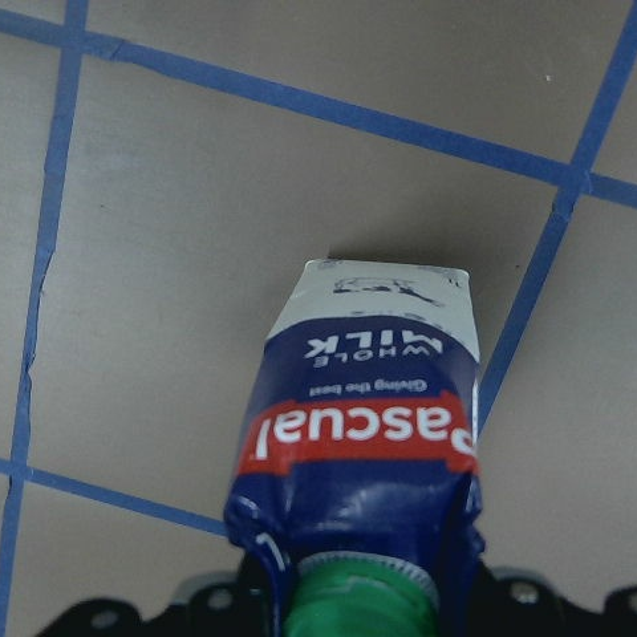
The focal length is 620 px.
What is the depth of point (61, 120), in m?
0.293
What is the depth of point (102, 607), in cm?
10.9
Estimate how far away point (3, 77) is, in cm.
28.9
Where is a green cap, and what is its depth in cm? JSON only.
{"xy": [351, 593], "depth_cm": 11.8}
